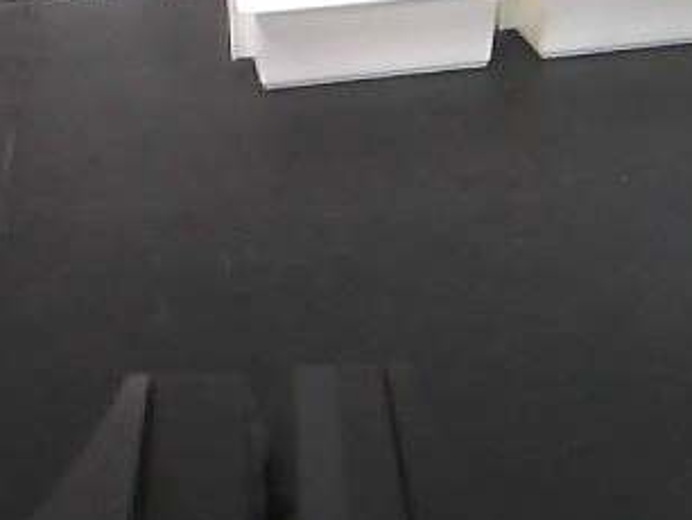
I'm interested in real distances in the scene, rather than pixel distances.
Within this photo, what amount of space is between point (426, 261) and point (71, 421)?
160mm

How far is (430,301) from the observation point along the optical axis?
1.427 ft

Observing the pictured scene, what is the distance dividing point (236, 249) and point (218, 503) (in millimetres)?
379

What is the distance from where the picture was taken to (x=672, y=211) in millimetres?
487

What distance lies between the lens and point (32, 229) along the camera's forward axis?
48.7 centimetres

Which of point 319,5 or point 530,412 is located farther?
point 319,5

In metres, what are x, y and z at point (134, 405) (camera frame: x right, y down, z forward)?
(-0.021, 0.014, 0.107)

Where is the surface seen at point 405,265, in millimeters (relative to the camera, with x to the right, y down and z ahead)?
(25, 2, 457)

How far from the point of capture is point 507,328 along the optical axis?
41.9 centimetres

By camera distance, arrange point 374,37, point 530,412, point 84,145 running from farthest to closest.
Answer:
point 374,37 > point 84,145 > point 530,412

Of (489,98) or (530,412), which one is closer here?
(530,412)

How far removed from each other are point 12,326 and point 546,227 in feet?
0.740

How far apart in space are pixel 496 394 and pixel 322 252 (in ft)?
0.366

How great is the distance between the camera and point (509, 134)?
55.4 cm

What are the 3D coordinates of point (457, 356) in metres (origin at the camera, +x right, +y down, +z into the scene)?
(0.040, 0.034, 0.406)

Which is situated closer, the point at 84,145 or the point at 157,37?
the point at 84,145

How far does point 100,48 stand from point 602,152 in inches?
12.53

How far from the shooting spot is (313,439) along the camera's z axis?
0.099m

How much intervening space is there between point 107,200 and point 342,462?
43.0 centimetres

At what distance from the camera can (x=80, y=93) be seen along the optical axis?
61.3 cm

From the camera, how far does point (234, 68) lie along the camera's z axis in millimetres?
637

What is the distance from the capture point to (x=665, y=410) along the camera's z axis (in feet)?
1.247

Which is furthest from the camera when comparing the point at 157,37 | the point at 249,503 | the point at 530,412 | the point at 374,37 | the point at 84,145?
the point at 157,37
